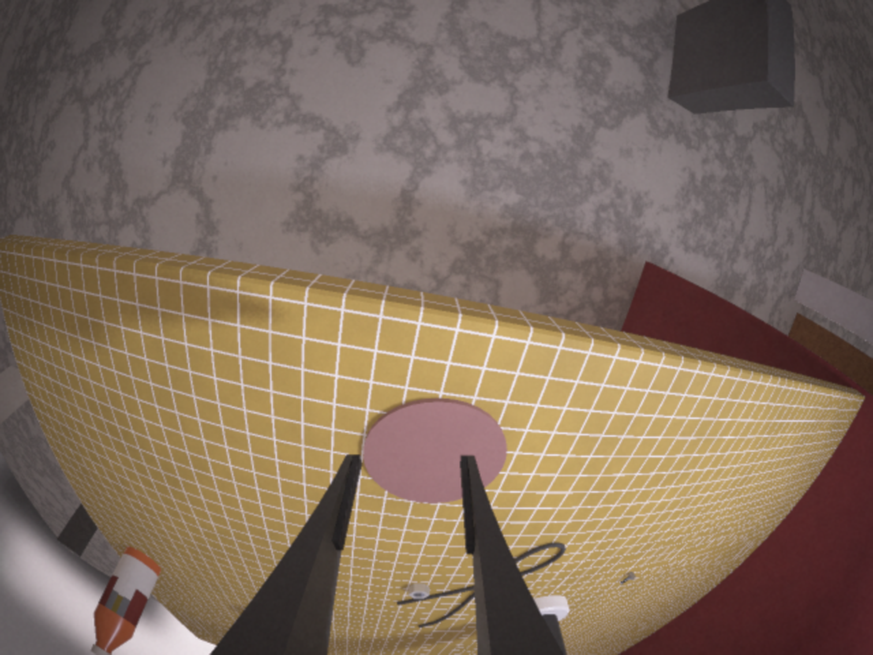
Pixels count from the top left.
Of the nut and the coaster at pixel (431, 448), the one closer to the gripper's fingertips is the coaster.
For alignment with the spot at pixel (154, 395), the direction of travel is left.
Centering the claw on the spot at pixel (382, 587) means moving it 0.049 m to the left and 0.293 m down.
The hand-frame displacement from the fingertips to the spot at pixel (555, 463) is 0.094 m to the right, 0.099 m down and 0.090 m forward.
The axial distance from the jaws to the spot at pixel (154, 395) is 0.077 m.
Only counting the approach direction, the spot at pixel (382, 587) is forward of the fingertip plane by 0.083 m.
